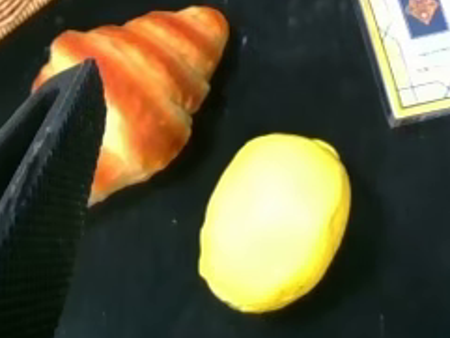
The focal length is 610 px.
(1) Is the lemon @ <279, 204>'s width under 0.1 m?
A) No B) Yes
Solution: B) Yes
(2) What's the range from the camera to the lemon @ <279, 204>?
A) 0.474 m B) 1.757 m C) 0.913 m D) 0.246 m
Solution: D) 0.246 m
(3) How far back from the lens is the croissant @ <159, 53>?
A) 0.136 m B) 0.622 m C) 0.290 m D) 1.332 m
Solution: C) 0.290 m
